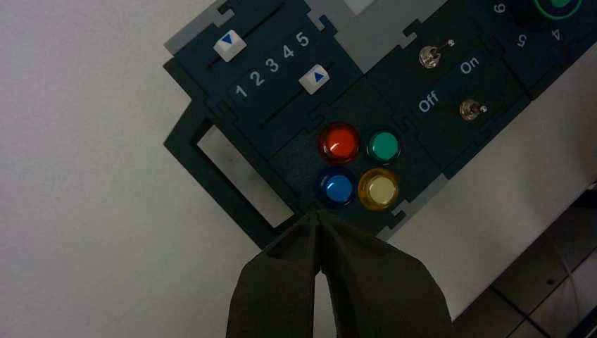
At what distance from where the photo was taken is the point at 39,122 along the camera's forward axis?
261 mm

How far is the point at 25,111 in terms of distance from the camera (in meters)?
0.259

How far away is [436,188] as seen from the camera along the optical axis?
24.2 cm

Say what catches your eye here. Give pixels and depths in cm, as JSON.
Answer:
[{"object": "red-orange button", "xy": [339, 141], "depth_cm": 22.0}, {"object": "yellow button", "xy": [379, 190], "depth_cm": 22.6}, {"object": "teal-green button", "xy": [383, 146], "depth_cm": 22.5}]

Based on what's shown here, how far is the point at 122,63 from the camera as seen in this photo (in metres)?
0.270

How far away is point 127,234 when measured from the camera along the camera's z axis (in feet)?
0.909

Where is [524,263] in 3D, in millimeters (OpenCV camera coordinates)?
(346, 140, 462)

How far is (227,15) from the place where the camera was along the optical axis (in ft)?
0.708

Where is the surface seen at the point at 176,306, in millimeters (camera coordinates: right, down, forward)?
(-115, 128, 287)

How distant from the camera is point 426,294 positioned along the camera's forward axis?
0.232 ft

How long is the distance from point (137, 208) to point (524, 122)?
1.373 feet

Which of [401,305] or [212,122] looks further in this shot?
[212,122]

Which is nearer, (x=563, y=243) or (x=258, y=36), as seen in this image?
(x=258, y=36)

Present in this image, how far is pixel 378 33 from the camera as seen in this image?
23.1 centimetres

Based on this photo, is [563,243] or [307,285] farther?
[563,243]

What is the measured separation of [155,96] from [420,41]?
0.759 ft

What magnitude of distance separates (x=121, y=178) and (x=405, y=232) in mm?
286

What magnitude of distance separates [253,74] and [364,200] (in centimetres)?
12.3
